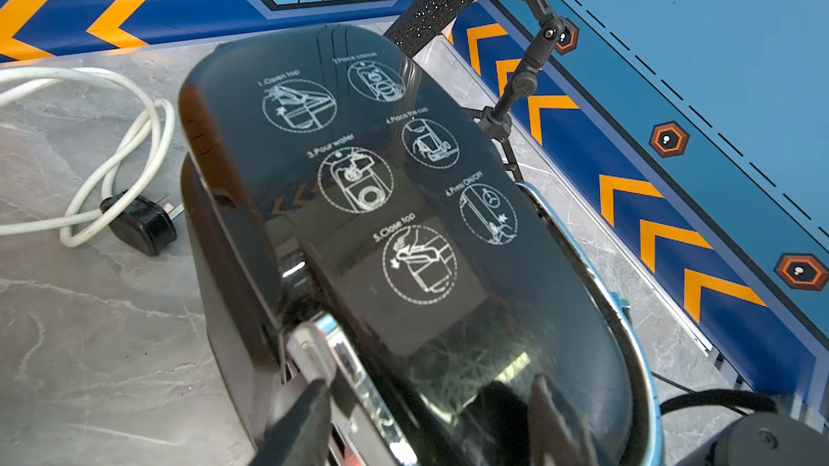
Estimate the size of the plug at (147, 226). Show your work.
Physical span ≈ 3.8 cm
Opposite edges: (129, 245), (164, 209)
Apparent span = √((164 - 129)² + (245 - 209)²) = 50 px
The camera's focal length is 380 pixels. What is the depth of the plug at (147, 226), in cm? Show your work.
Distance from the camera = focal length · physical span / apparent span = 380 · 3.8 / 50 = 28.9 cm
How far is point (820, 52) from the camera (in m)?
0.370
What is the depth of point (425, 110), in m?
0.149
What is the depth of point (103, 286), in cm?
27.8
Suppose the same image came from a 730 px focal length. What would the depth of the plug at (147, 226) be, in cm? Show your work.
Distance from the camera = focal length · physical span / apparent span = 730 · 3.8 / 50 = 55.5 cm
